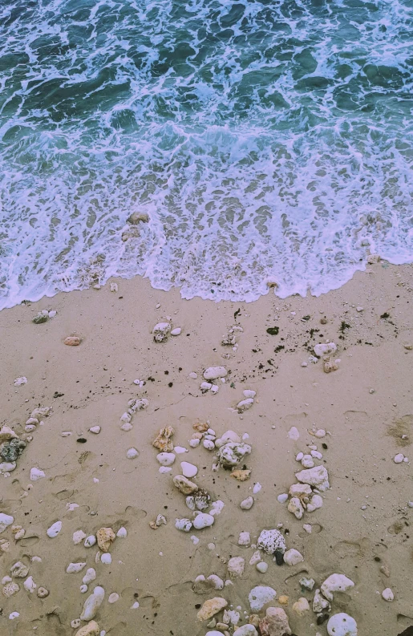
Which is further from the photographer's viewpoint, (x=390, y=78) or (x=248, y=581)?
(x=390, y=78)

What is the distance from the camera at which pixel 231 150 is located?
878 centimetres

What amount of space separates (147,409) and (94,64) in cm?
1101

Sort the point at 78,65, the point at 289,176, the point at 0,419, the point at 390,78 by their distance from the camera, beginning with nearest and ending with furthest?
the point at 0,419 → the point at 289,176 → the point at 390,78 → the point at 78,65

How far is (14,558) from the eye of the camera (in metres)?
3.95

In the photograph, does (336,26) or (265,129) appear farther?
(336,26)

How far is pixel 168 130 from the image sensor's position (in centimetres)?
944

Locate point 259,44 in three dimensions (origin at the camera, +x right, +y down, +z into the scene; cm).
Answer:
(145, -751, 1160)

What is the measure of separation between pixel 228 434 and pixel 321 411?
43.9 inches

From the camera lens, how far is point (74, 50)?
41.0 ft

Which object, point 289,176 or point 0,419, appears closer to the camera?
point 0,419

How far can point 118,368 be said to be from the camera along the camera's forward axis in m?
5.62

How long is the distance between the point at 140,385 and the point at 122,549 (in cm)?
194

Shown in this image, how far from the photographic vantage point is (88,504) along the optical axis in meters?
4.27

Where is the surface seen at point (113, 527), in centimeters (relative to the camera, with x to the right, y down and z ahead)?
(-90, 202, 408)

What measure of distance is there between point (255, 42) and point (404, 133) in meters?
5.66

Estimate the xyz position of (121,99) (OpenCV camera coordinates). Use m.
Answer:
(-2.14, -5.52, 10.66)

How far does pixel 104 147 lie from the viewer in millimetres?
9375

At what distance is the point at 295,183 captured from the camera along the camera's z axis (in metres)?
7.92

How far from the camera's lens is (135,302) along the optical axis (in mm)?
6496

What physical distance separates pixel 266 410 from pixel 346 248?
324cm

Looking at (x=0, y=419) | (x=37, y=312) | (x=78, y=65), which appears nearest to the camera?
(x=0, y=419)

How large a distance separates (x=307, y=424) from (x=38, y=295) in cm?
468
